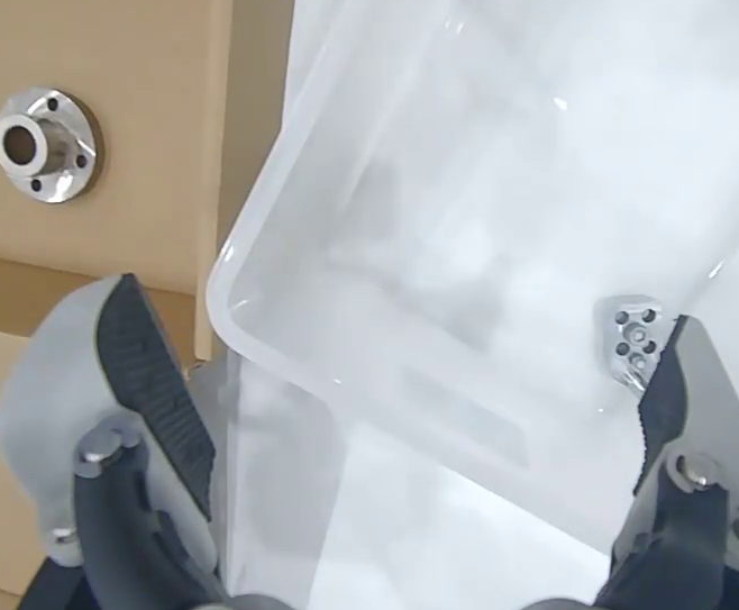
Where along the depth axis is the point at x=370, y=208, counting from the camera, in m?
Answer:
Somewhere near 0.256 m.
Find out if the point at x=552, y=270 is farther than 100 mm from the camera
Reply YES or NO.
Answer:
YES
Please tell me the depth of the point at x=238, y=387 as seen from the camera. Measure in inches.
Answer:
11.3 in from the camera.
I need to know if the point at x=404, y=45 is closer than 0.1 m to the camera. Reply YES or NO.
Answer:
NO
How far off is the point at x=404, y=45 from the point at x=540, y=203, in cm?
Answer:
About 9.4 cm.
